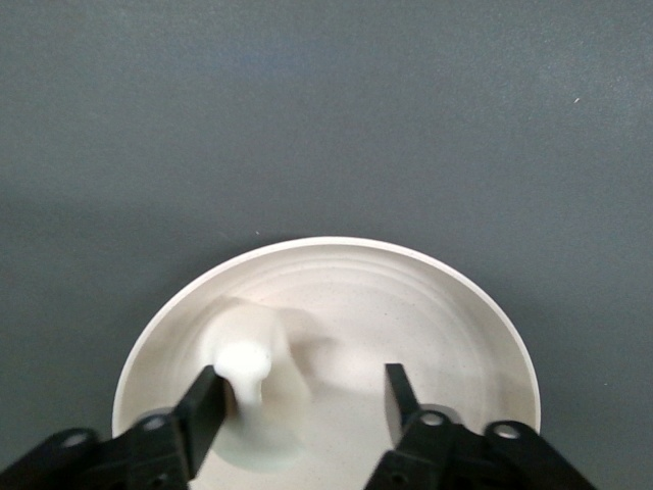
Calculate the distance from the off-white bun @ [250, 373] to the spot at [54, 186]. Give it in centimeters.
12.0
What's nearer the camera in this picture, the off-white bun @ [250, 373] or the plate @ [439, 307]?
off-white bun
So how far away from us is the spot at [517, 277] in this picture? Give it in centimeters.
19.0
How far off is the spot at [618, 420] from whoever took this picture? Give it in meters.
0.214
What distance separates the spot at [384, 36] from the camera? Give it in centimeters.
16.1
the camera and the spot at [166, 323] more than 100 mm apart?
yes
